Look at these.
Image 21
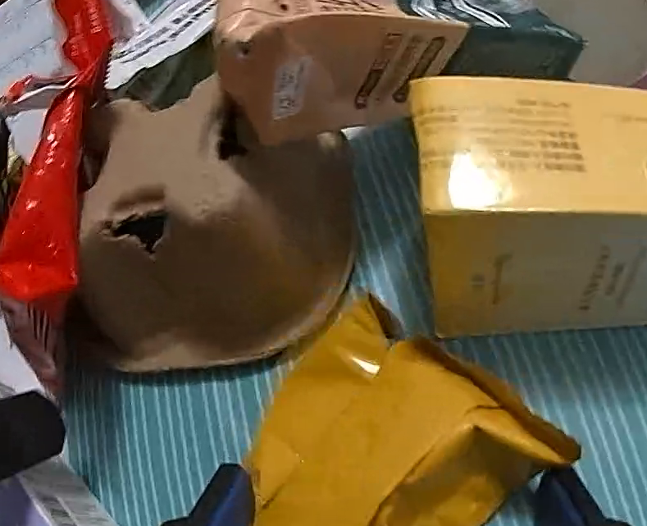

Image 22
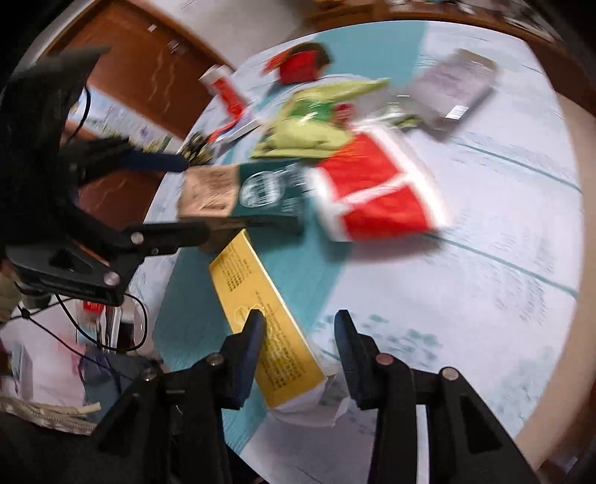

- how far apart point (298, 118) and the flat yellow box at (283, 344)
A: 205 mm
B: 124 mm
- A
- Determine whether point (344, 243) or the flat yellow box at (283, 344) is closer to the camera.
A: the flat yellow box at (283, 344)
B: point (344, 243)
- A
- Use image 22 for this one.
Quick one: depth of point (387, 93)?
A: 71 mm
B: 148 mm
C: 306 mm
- B
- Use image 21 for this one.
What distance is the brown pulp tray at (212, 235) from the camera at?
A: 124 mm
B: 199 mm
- A
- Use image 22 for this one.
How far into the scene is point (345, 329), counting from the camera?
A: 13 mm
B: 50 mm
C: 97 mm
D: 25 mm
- C
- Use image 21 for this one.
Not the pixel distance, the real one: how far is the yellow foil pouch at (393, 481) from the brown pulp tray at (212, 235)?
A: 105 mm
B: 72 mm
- B
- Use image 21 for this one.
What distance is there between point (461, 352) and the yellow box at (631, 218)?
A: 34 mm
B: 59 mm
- B
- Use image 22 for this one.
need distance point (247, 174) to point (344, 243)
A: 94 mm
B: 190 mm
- A
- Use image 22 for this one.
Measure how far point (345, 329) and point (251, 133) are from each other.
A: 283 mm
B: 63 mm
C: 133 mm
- A
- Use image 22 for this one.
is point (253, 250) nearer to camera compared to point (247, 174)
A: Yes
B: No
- A
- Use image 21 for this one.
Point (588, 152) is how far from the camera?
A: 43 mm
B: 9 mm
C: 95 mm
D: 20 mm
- C
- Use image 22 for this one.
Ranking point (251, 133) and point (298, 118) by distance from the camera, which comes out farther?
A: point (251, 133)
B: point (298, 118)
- A
